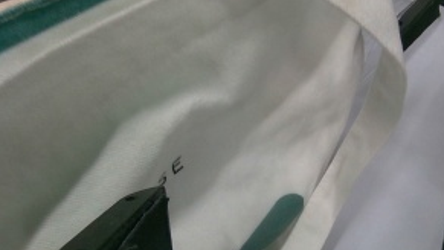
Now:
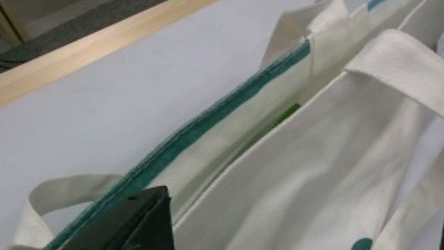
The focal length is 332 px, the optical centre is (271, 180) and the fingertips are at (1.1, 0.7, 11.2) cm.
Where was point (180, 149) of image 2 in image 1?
[4, 45]
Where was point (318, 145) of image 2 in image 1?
[212, 65]
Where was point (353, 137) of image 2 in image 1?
[264, 66]
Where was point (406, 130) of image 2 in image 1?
[338, 75]
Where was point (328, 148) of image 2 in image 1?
[227, 71]
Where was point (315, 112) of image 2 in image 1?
[201, 14]
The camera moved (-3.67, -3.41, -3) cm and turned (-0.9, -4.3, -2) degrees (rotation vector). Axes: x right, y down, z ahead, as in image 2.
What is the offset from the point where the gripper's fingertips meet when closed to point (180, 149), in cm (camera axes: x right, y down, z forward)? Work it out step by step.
Match in image 1: (4, 45)
Lens distortion: small
Corrected for the turn = (4, 45) rotated by (0.9, 4.3, 2) degrees = (46, 38)
Shift in x = 46 - 180 = -134 px
Pixels from centre = 46 - 271 = -225 px
Depth = (focal length * move right - pixels from centre * move ahead) / shift = (332 * (-3.67) - (-225) * (-3)) / (-134) = (-1218.44 - 675) / (-134) = -1893.44 / (-134) = 14.1 cm
Right of the camera = (x - centre x) * depth / focal length = (180 - 271) * 14.1 / 332 = -3.9 cm
Down from the camera = (y - centre y) * depth / focal length = (149 - 180) * 14.1 / 332 = -1.3 cm
Offset = (right, down, depth) - fingertips = (-3.9, -1.3, 14.1) - (1.1, 0.7, 11.2) = (-5.0, -2.0, 2.9) cm
If I closed now, would that point be between the fingertips? no
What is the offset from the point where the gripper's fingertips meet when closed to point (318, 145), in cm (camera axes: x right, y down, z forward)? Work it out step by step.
Match in image 1: (212, 65)
Lens distortion: small
Corrected for the turn = (212, 65) rotated by (0.9, 4.3, 2) degrees = (241, 59)
Shift in y = 59 - 145 = -86 px
Pixels from centre = 59 - 180 = -121 px
Depth = (focal length * move down - pixels from centre * move ahead) / shift = (332 * (-3.41) - (-121) * (-3)) / (-86) = (-1132.12 - 363) / (-86) = -1495.12 / (-86) = 17.4 cm
Right of the camera = (x - centre x) * depth / focal length = (318 - 271) * 17.4 / 332 = 2.5 cm
Down from the camera = (y - centre y) * depth / focal length = (145 - 180) * 17.4 / 332 = -1.8 cm
Offset = (right, down, depth) - fingertips = (2.5, -1.8, 17.4) - (1.1, 0.7, 11.2) = (1.4, -2.5, 6.2) cm
If I closed now, would that point be between the fingertips? no
